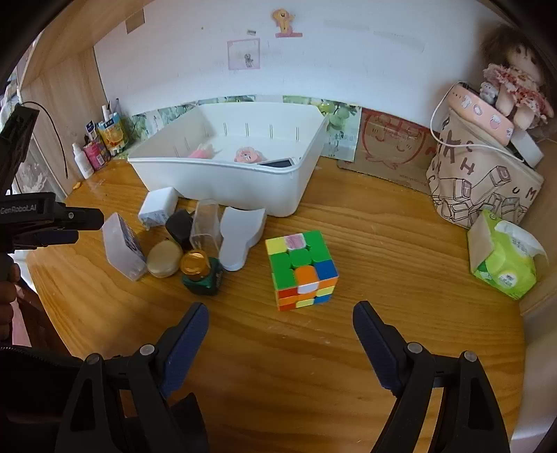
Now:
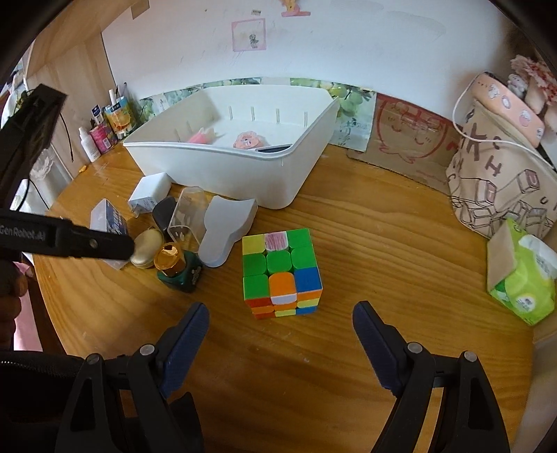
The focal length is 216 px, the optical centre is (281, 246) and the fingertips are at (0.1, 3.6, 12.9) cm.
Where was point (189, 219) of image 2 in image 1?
[208, 229]
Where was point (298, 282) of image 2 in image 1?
[319, 272]
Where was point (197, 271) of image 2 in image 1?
[220, 275]
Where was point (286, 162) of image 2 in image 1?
[295, 175]
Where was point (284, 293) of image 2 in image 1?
[308, 282]
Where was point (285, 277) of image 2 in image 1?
[307, 269]
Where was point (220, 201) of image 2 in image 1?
[234, 212]
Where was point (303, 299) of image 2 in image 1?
[322, 287]
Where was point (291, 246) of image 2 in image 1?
[309, 245]
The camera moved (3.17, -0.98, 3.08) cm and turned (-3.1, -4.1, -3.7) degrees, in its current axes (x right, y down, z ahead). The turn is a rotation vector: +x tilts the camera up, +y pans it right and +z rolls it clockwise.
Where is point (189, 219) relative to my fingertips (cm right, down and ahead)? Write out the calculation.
Match in image 1: (208, 229)
Lens distortion: too large to triangulate
Depth ≈ 21.2 cm
Right of the camera ≈ -9.8 cm
Down from the camera ≈ -2.8 cm
Offset = (right, down, depth) − fingertips = (-9.8, -2.8, 21.2) − (0.1, 3.6, 12.9) = (-9.9, -6.4, 8.3) cm
Would the fingertips close on that exact spot? no
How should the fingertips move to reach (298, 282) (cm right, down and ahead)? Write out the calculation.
Match in image 1: (319, 272)
Lens distortion: small
Corrected for the turn = (319, 272) rotated by (3.1, 4.1, 3.7) degrees = (333, 263)
Parallax in x = 333 − 298 = 35 px
Pixels from centre = 333 − 281 = 52 px
Depth = (focal length × move right − pixels from centre × move ahead) ÷ parallax = (216 × 3.17 − 52 × 3.08) ÷ 35 = (684.72 − 160.16) ÷ 35 = 524.56 ÷ 35 = 15.0 cm
Right of the camera = (x − centre x) × depth ÷ focal length = (298 − 281) × 15.0 ÷ 216 = 1.2 cm
Down from the camera = (y − centre y) × depth ÷ focal length = (282 − 246) × 15.0 ÷ 216 = 2.5 cm
Offset = (right, down, depth) − fingertips = (1.2, 2.5, 15.0) − (0.1, 3.6, 12.9) = (1.1, -1.1, 2.1) cm
Would the fingertips close on that exact spot? no
